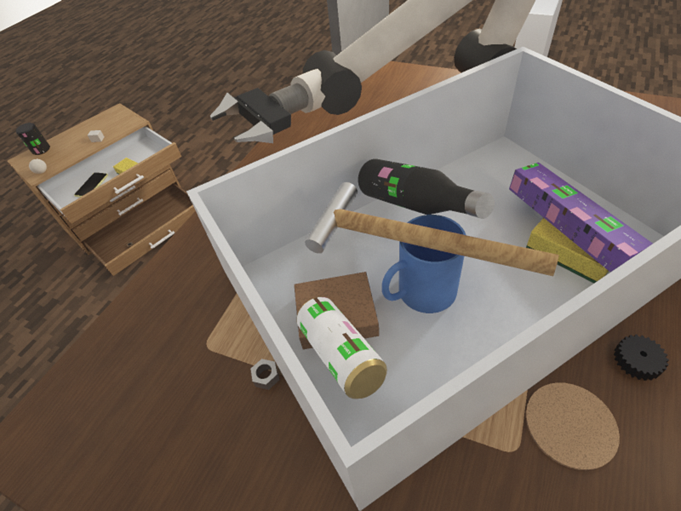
How far into the scene is the mug at (425, 277), counting from the camera?
Options: 25.1 centimetres | 55.4 centimetres | 37.3 centimetres
55.4 centimetres
How far into the scene is the bottle at (420, 189), counting from the camera?
Options: 36.4 centimetres | 55.7 centimetres
55.7 centimetres
How far into the scene is the can at (341, 348), counting from the camera?
Options: 23.2 centimetres | 11.3 centimetres | 5.5 centimetres | 47.4 centimetres
47.4 centimetres
How far into the scene is the surface at (364, 164), counting from the camera?
Options: 104.4 centimetres | 67.3 centimetres | 162.0 centimetres
67.3 centimetres
How far into the scene is the hammer at (421, 237), counting from the camera?
Options: 16.9 centimetres | 29.9 centimetres | 52.9 centimetres
52.9 centimetres
How far into the scene is the surface at (351, 480), counting from the camera?
Options: 37.0 centimetres | 78.9 centimetres | 358.9 centimetres | 168.3 centimetres
37.0 centimetres
